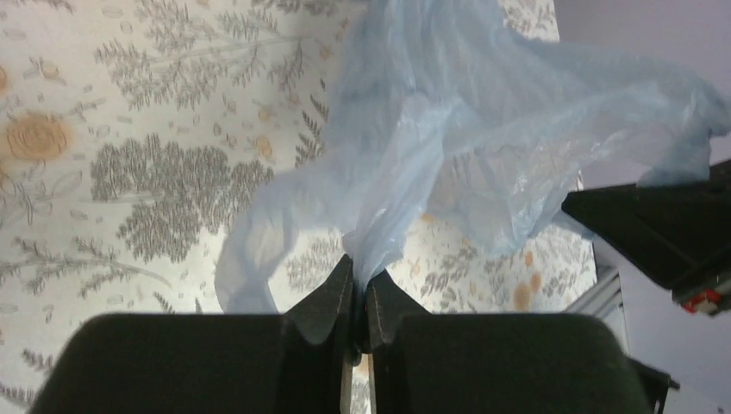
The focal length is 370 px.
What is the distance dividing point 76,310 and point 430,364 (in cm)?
27.7

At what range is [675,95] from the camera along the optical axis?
19.6 cm

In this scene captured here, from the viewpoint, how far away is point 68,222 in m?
0.23

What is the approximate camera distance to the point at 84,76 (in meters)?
0.24

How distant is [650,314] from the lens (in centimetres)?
67.8

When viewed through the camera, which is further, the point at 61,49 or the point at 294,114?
the point at 294,114

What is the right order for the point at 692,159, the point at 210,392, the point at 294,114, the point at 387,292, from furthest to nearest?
the point at 294,114, the point at 692,159, the point at 387,292, the point at 210,392

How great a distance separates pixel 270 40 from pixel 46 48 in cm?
15.1

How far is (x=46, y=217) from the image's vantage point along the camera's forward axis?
0.22 metres

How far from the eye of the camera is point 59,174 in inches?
8.95

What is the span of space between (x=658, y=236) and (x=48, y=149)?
376 millimetres

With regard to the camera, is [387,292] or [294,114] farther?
[294,114]

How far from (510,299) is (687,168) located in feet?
1.05

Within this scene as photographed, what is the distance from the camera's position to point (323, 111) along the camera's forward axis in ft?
1.11

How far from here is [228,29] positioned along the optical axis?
0.954ft

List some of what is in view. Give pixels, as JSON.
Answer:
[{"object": "film", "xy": [483, 129]}]

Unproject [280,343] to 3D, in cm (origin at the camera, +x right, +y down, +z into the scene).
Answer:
(-0.8, 1.2, 3.4)

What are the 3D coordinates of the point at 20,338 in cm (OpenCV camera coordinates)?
(-20.3, 7.4, 21.5)
